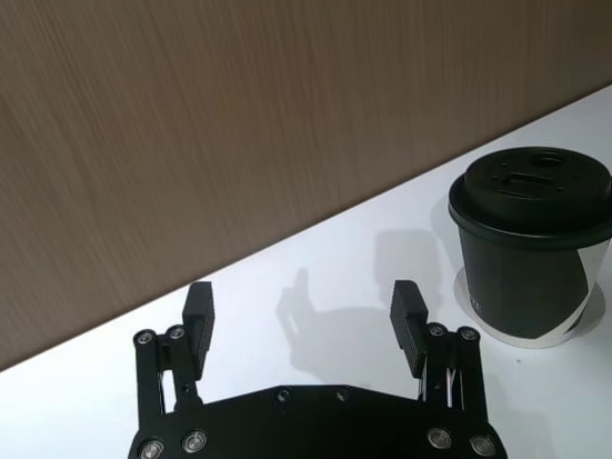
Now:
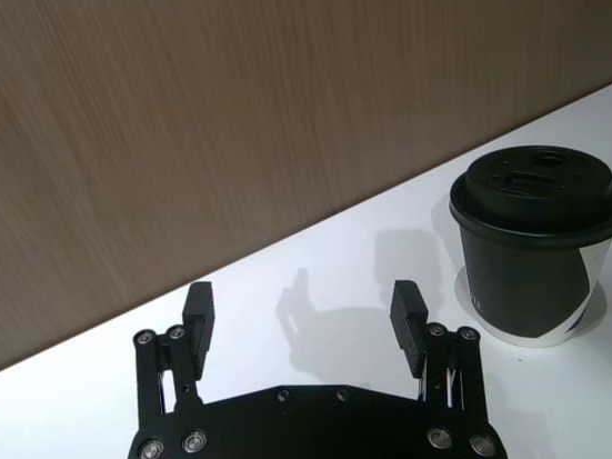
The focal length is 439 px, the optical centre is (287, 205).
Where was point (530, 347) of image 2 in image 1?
[529, 348]
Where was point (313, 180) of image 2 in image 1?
[313, 181]
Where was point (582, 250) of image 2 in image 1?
[580, 251]
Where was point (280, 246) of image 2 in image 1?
[280, 246]
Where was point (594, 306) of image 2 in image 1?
[593, 306]
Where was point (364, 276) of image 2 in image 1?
[364, 276]
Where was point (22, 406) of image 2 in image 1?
[23, 406]
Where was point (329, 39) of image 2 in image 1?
[328, 40]
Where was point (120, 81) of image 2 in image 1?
[120, 82]
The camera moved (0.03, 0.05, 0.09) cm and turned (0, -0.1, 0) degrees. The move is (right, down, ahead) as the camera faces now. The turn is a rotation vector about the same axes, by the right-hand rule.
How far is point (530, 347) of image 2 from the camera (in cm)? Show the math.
Same point in image 1: (529, 348)
Lens distortion: small
With the camera's turn undone = (529, 348) rotated by (0, 0.1, 0) degrees = (530, 348)
Parallax in y = 348 - 347 = 1 px, too small to triangulate
Estimated depth ≈ 26.8 cm
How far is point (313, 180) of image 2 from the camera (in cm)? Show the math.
Same point in image 1: (313, 181)
Lens distortion: small
With the camera's turn undone = (313, 181) rotated by (0, 0.1, 0) degrees = (314, 181)
Parallax in x = 314 - 313 = 1 px, too small to triangulate
Estimated depth ≈ 43.1 cm
